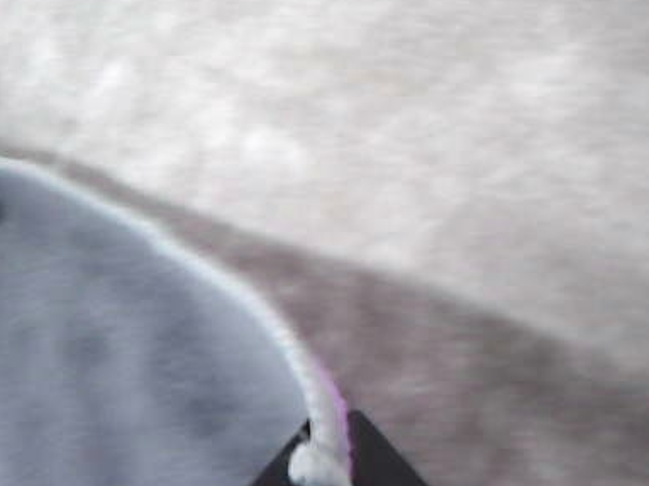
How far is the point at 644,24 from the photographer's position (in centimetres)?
14.1

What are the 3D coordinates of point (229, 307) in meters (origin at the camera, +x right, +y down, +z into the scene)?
(-0.022, 0.015, 0.180)

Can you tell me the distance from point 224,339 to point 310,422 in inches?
2.40

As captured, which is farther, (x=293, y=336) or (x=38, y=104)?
(x=38, y=104)

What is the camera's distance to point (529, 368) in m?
0.134

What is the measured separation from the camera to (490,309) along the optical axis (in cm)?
14.2

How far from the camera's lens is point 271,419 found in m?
0.163

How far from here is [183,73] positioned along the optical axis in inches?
8.63

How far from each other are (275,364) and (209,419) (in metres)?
0.022

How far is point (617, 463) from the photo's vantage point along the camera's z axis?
0.121m

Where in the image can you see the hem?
[324,437]

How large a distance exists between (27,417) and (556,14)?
0.170 meters

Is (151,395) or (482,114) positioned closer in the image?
(482,114)

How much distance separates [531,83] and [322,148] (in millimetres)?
51

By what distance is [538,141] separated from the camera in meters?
0.147

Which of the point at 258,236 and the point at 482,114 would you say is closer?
the point at 482,114

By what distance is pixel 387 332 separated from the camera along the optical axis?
15.4cm

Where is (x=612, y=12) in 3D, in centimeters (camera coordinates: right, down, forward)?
(5.4, -4.3, 14.5)
